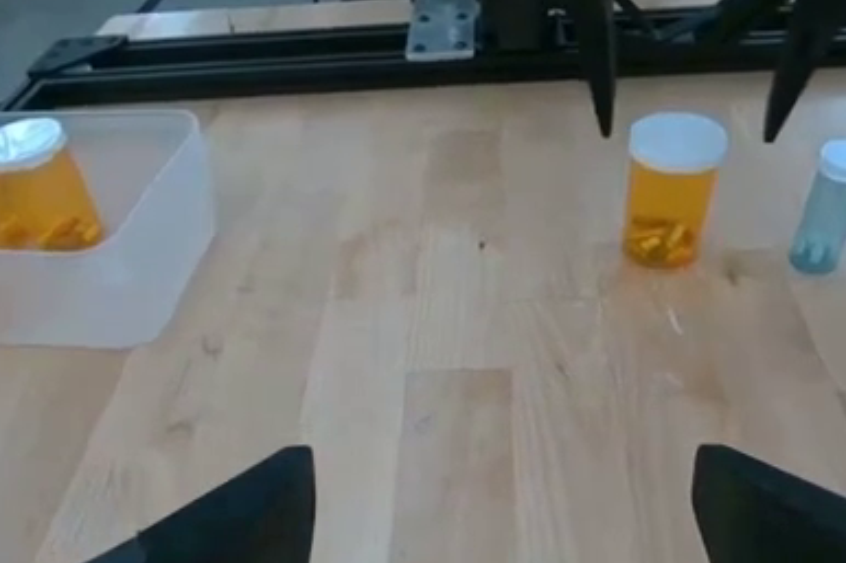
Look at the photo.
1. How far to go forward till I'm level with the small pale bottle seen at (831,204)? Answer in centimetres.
24 centimetres
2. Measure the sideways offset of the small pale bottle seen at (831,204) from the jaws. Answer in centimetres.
right: 17 centimetres
